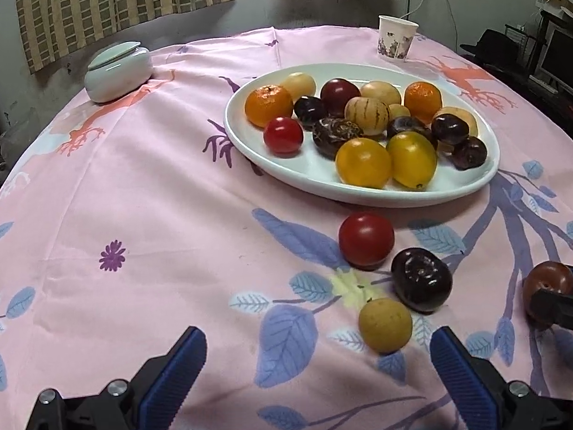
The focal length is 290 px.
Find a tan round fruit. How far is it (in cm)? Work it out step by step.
Position in the image: (385, 325)
Edges: (359, 332), (412, 319)
Apparent size = sqrt((412 - 359)**2 + (332 - 319)**2) = 55 px
Physical size ~ 2.6 cm
Distance = focal length * physical size / apparent size = 290 * 2.6 / 55 = 13.7 cm
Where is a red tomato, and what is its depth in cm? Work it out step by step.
Position in the image: (366, 239)
Edges: (338, 232), (393, 249)
Apparent size = sqrt((393 - 338)**2 + (249 - 232)**2) = 58 px
Physical size ~ 3.3 cm
Distance = focal length * physical size / apparent size = 290 * 3.3 / 58 = 16.5 cm
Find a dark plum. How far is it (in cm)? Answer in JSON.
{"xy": [422, 278], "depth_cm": 13.5}
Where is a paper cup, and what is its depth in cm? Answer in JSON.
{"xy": [398, 38], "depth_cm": 38.2}
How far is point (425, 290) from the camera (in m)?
0.133
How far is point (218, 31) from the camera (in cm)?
83.5
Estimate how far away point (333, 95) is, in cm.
24.2
